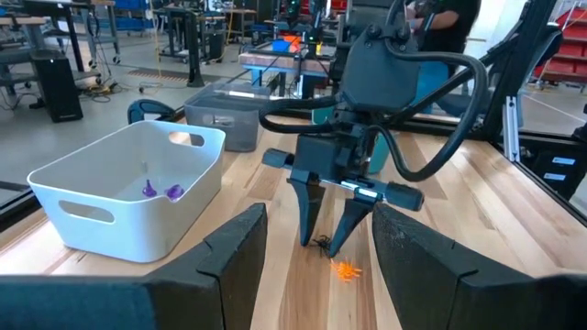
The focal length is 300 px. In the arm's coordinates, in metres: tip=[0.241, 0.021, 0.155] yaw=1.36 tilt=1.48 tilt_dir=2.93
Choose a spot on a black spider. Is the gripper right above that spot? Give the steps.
Black spider: pixel (322, 243)
Spot straight below the gripper: below the picture
Gap right in the picture ≈ 0.031 m
Gap up in the picture ≈ 0.190 m
Picture right, in the arm's axes = (cos(yaw), sin(yaw)) = (cos(1.36), sin(1.36)) = (0.209, 0.978)
Picture up, in the arm's axes = (-sin(yaw), cos(yaw)) = (-0.978, 0.209)
Move = gap right × picture right + gap up × picture up = 0.031 × (0.209, 0.978) + 0.190 × (-0.978, 0.209) = (-0.179, 0.070) m
Target = tip + move = (0.241, 0.021) + (-0.179, 0.070) = (0.062, 0.091) m
Length of the move = √((-0.179)² + 0.070²) = 0.192 m
Lined up (within 0.02 m)? 0.192 ≥ 0.02, so no
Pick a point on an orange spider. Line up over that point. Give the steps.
Orange spider: pixel (347, 269)
Spot straight below the gripper: below the picture
Gap right in the picture ≈ 0.055 m
Gap up in the picture ≈ 0.152 m
Picture right, in the arm's axes = (cos(yaw), sin(yaw)) = (cos(1.36), sin(1.36)) = (0.209, 0.978)
Picture up, in the arm's axes = (-sin(yaw), cos(yaw)) = (-0.978, 0.209)
Move = gap right × picture right + gap up × picture up = 0.055 × (0.209, 0.978) + 0.152 × (-0.978, 0.209) = (-0.137, 0.086) m
Target = tip + move = (0.241, 0.021) + (-0.137, 0.086) = (0.104, 0.107) m
Length of the move = √((-0.137)² + 0.086²) = 0.162 m
Lined up before the move (within 0.02 m)? 0.162 ≥ 0.02, so no
